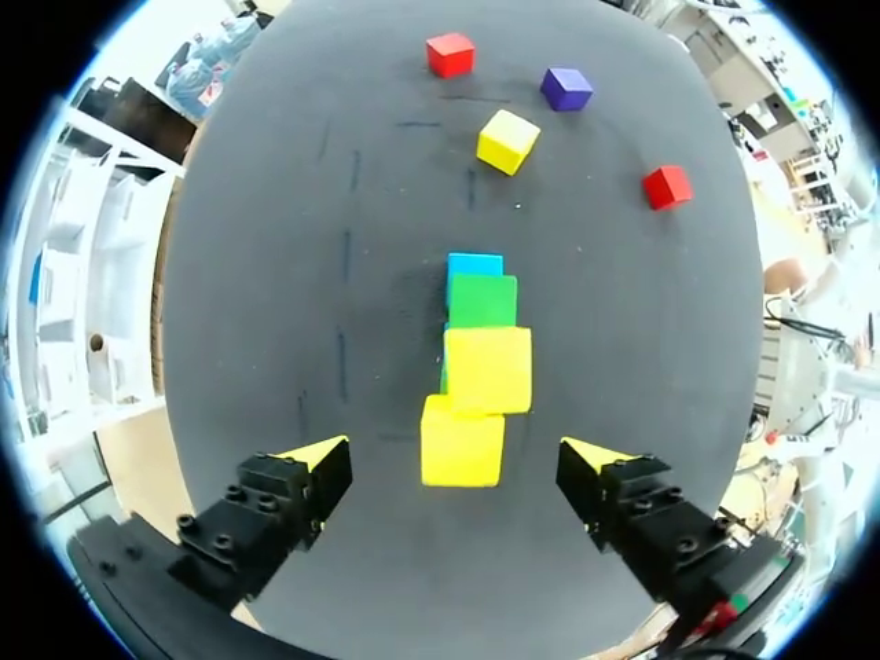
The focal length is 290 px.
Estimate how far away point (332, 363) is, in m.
0.186
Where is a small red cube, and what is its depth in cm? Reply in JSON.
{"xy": [667, 186], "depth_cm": 15.8}
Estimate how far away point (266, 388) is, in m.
0.185
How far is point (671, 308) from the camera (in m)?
0.192
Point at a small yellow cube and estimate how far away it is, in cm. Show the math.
Location: (487, 358)
Edges: (488, 327), (488, 414)
Apparent span = 414 - 327 = 87 px
Real span ~ 3.1 cm
Distance = focal length * real span / apparent span = 290 * 3.1 / 87 = 10.3 cm
